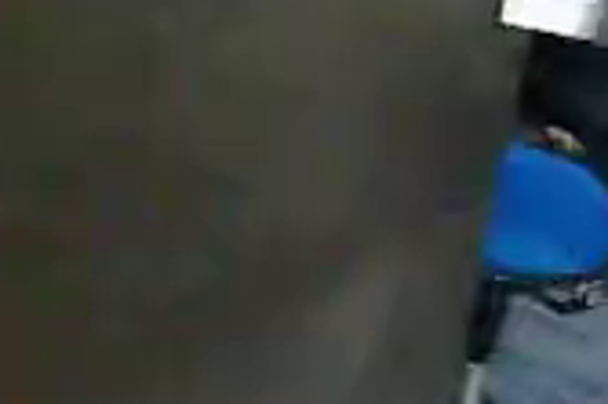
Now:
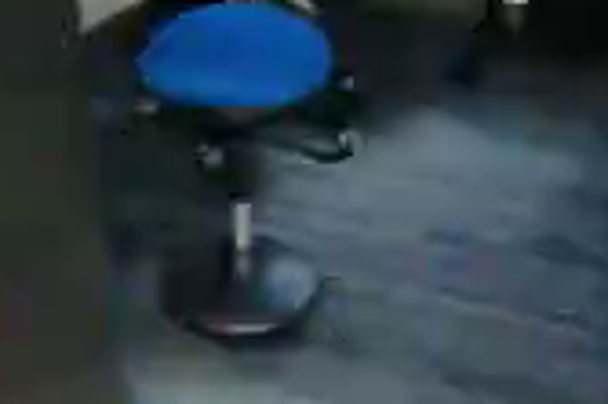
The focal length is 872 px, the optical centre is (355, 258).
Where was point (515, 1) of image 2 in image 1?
out of view
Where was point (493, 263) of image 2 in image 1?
out of view
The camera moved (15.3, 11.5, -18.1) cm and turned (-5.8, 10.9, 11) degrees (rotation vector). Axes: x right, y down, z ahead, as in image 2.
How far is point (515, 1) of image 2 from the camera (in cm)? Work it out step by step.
In image 1: out of view, so can't triangulate
Depth ~ 315.4 cm
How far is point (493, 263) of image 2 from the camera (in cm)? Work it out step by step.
In image 1: out of view, so can't triangulate
Depth ~ 194.6 cm
